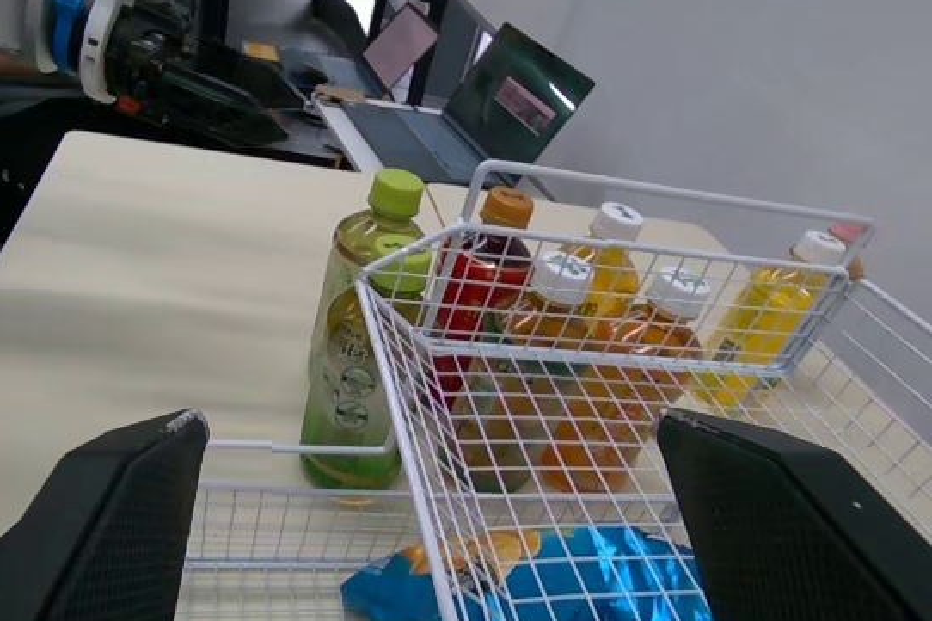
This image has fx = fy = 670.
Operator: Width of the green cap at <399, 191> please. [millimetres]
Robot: 23 mm
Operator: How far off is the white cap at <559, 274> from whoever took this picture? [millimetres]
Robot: 329 mm
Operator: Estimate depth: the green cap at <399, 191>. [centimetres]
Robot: 30.7 cm
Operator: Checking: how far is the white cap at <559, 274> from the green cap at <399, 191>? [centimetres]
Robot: 8.9 cm
